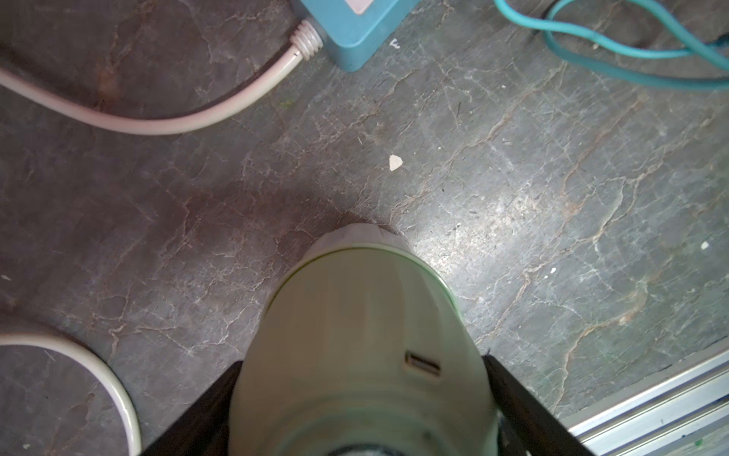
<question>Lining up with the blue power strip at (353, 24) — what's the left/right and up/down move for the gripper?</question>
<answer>left: 4 millimeters, up: 112 millimeters</answer>
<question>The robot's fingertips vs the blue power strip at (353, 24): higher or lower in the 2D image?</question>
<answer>lower</answer>
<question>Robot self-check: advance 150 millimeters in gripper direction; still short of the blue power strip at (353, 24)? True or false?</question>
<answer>false</answer>
